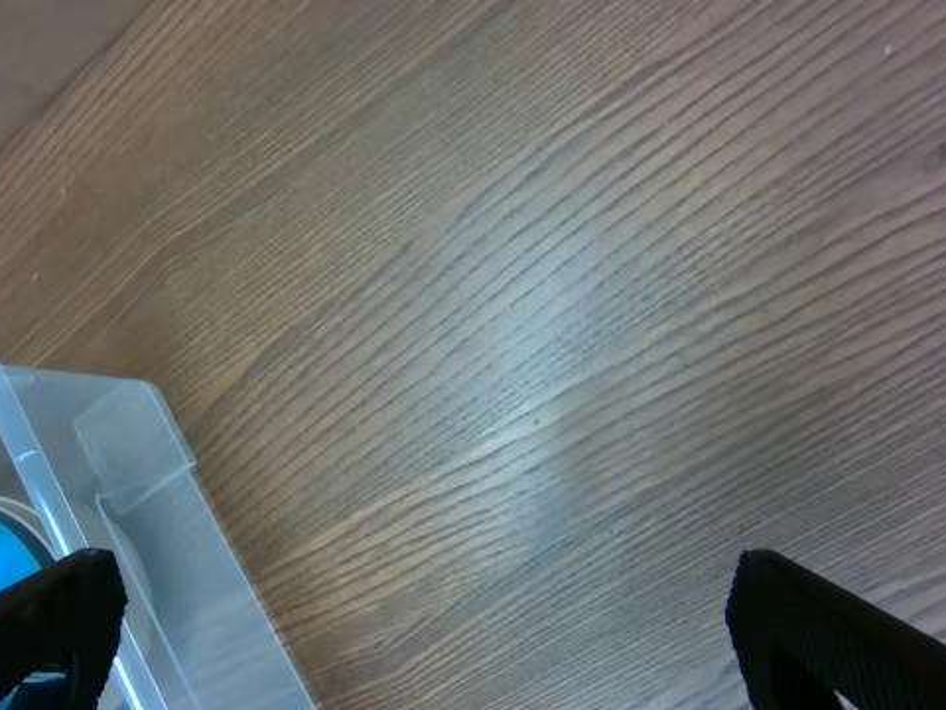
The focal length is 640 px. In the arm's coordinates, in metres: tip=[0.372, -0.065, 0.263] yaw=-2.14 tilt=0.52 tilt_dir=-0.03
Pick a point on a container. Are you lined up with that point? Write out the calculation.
Container: at (42, 462)
Going straight down, the gripper lands at: (555, 422)
Gap right in the picture ≈ -0.229 m
Gap up in the picture ≈ -0.016 m
Picture right, in the arm's axes = (cos(yaw), sin(yaw)) = (cos(-2.14), sin(-2.14)) = (-0.539, -0.842)
Picture up, in the arm's axes = (-sin(yaw), cos(yaw)) = (0.842, -0.539)
Move = gap right × picture right + gap up × picture up = -0.229 × (-0.539, -0.842) + (-0.016) × (0.842, -0.539) = (0.110, 0.201) m
New position = tip + move = (0.372, -0.065) + (0.110, 0.201) = (0.482, 0.136) m
Distance to move = √(0.110² + 0.201²) = 0.229 m
Lined up (within 0.02 m)? 0.229 ≥ 0.02, so no
